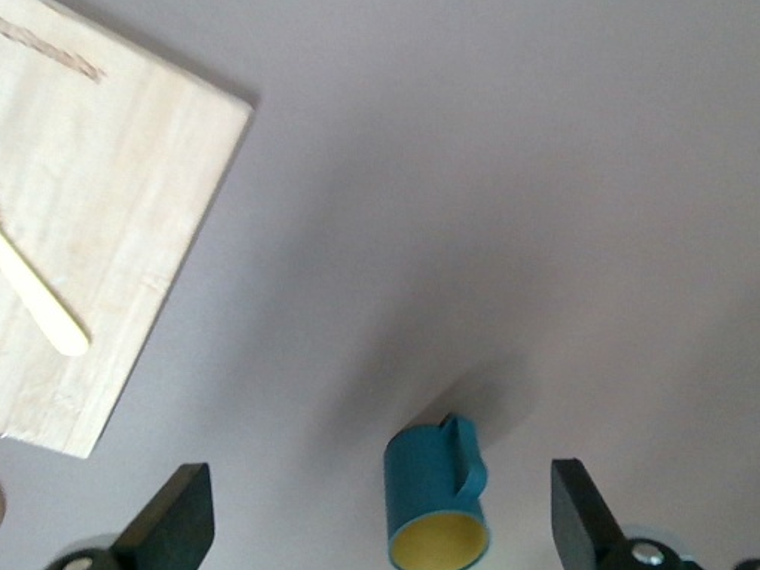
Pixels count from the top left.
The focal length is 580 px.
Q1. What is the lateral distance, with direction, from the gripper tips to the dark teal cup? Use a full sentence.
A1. Compared with the fingertips, the dark teal cup sits off to the side by 1.0 inches to the right.

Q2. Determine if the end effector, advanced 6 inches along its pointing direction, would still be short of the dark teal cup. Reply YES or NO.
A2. YES

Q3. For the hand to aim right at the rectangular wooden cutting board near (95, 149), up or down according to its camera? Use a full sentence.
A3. As shown by the wrist cam, the gripper reaches the rectangular wooden cutting board in aim by moving up.

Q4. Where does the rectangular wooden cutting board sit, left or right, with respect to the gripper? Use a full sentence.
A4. To line up with the rectangular wooden cutting board, the gripper must shift left.

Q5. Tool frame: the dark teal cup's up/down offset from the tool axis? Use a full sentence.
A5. In the eye-in-hand camera, the up/down gap between the gripper's aim and the dark teal cup is 5.7 inches down.

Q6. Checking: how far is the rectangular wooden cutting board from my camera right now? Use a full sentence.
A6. From where the picture was taken, the rectangular wooden cutting board is about 13.8 inches away.

